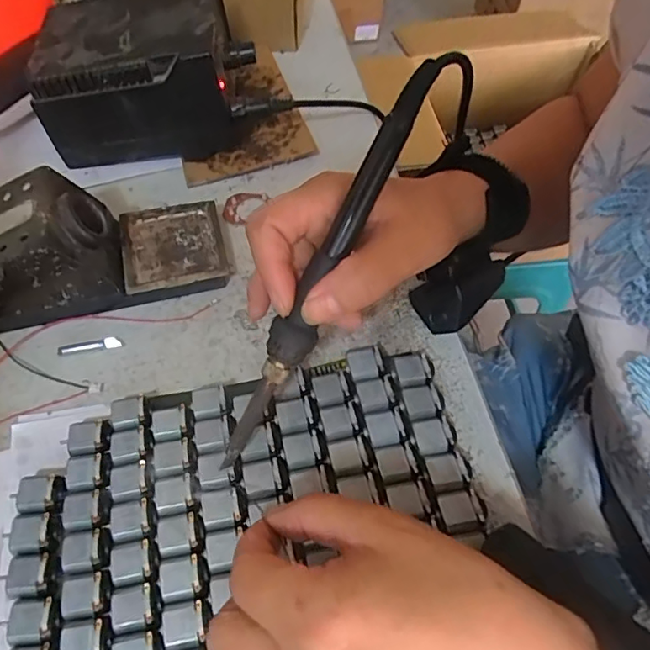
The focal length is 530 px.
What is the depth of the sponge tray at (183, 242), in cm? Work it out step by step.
Endpoints: (122, 256), (226, 244)
Real size ≈ 7.3 cm
Size in pixels = √((226 − 122)² + (256 − 244)²) = 105 px
Distance from the camera = focal length × real size ÷ size in pixels = 530 × 7.3 ÷ 105 = 36.8 cm
